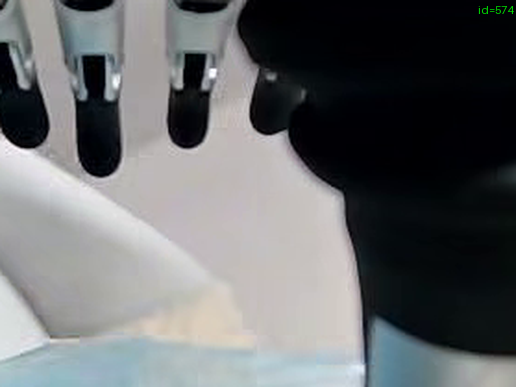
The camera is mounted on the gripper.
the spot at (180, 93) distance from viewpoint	0.180 m
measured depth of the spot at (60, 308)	0.839 m
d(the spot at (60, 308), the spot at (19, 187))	0.207 m
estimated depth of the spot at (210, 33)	0.145 m
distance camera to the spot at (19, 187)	0.764 m
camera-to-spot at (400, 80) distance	0.059 m
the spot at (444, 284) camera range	0.062 m
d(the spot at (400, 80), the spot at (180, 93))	0.128 m
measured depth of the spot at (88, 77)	0.153 m
